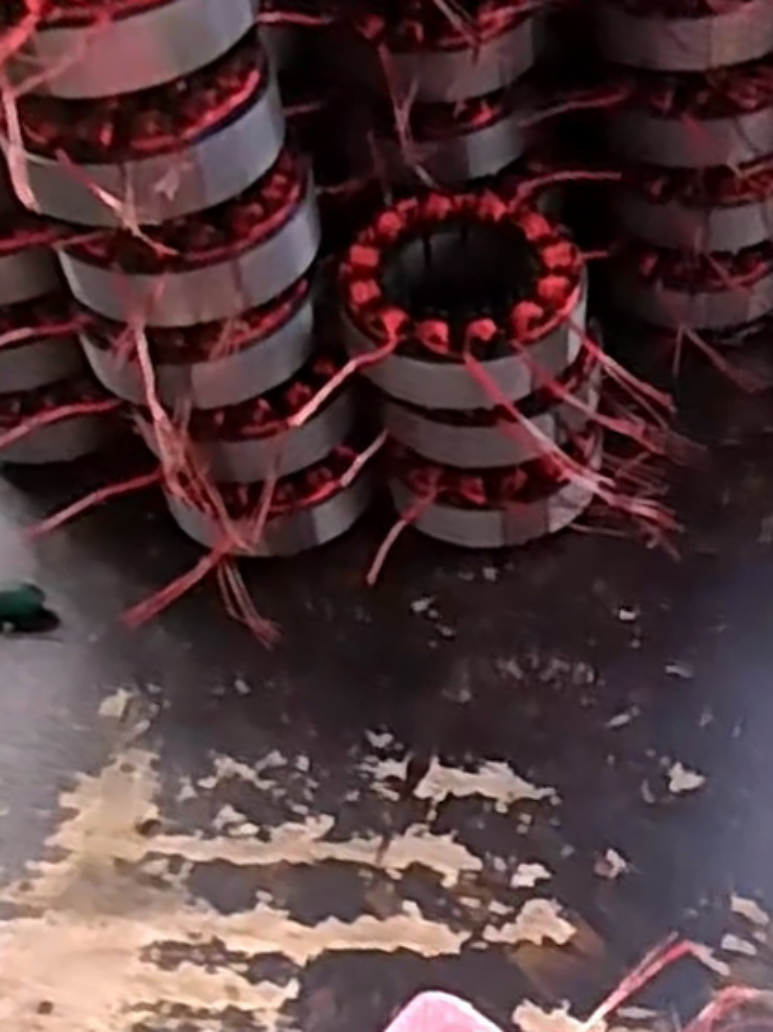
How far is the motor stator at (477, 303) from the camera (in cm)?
47.5
